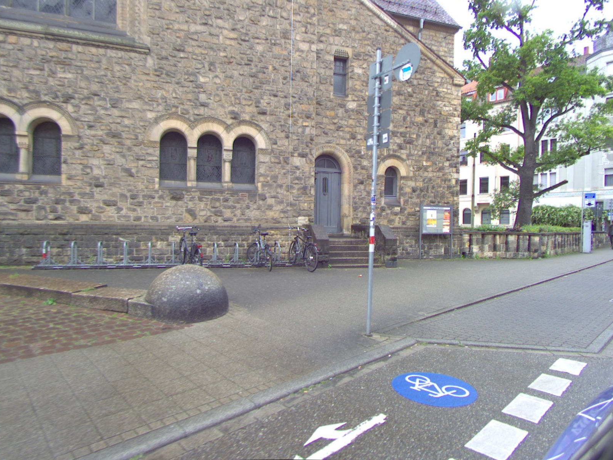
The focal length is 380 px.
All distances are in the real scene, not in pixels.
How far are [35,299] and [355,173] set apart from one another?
34.2ft

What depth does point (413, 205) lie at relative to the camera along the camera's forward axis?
14.6 meters

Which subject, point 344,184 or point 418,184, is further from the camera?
point 418,184

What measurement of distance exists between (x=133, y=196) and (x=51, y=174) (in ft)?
7.20

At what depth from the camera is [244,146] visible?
38.3 feet

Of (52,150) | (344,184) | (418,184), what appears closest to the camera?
(52,150)

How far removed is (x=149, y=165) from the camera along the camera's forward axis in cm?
1036

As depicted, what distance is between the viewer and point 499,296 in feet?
26.2

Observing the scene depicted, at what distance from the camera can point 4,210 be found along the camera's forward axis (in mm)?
9184

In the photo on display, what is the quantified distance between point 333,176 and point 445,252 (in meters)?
5.30

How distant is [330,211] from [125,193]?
22.5 ft

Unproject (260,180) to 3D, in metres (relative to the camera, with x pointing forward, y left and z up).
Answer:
(11.49, 1.40, 1.44)

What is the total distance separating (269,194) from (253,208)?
0.64 metres

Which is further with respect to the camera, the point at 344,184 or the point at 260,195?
the point at 344,184

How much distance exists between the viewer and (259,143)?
11.4 metres

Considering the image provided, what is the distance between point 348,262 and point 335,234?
221 cm

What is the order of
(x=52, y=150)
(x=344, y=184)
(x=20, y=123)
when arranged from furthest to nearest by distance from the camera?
1. (x=344, y=184)
2. (x=52, y=150)
3. (x=20, y=123)

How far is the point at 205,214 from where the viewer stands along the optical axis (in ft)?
35.8

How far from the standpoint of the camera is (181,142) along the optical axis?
1103 centimetres

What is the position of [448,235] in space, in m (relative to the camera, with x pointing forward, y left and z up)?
(15.07, -5.46, -0.20)

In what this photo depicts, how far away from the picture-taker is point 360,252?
11911mm

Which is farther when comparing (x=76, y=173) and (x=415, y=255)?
(x=415, y=255)

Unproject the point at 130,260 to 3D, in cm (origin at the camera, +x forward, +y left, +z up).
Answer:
(1015, 482, -81)
